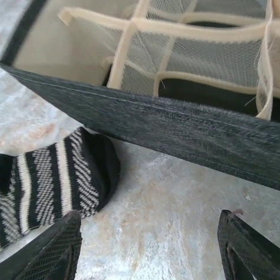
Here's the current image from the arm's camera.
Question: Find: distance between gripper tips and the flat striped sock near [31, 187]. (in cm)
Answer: 17.9 centimeters

